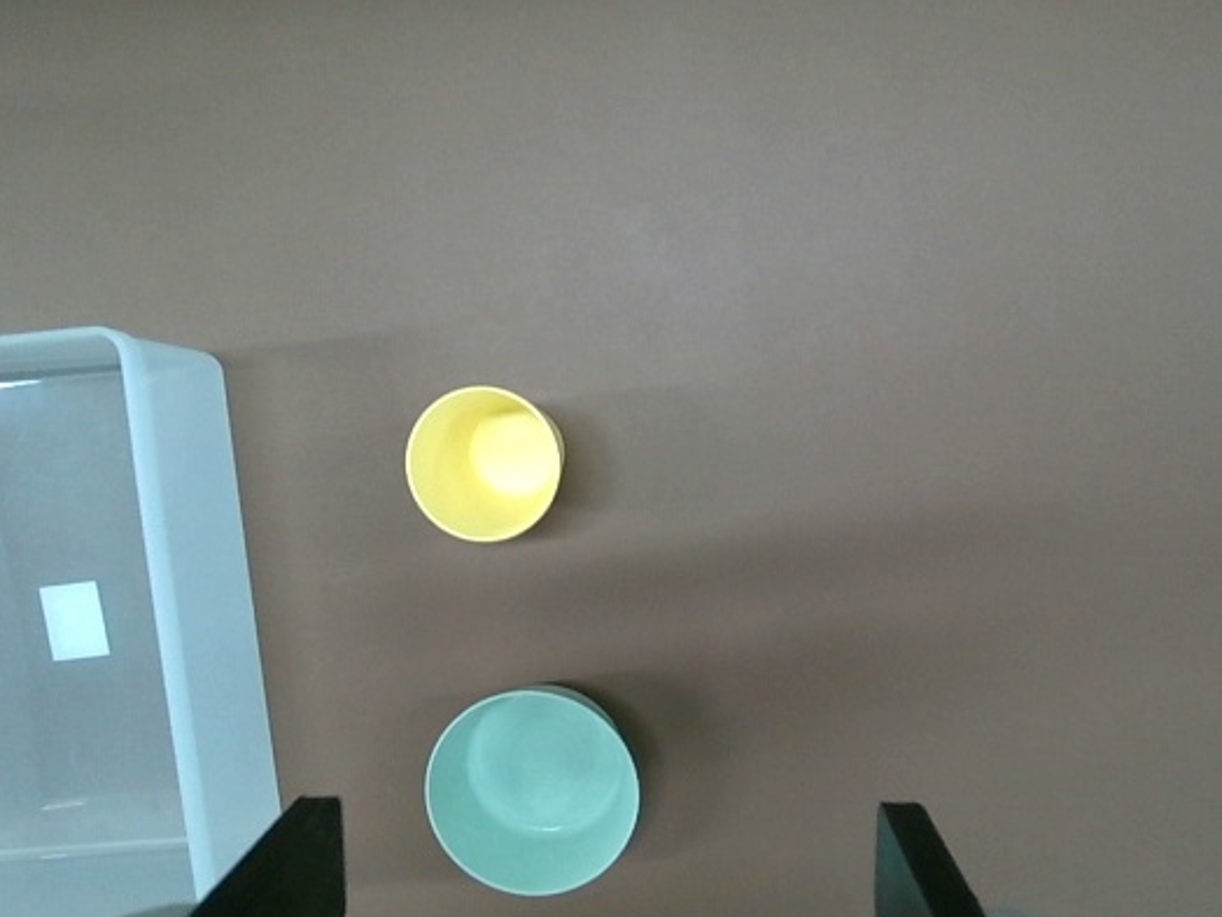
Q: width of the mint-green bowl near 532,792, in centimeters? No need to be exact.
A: Around 12 cm.
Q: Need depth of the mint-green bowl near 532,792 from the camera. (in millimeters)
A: Around 549 mm.
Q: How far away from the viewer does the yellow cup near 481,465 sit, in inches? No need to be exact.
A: Around 21 in.
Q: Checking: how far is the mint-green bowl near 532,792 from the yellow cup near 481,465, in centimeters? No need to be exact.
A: Around 20 cm.
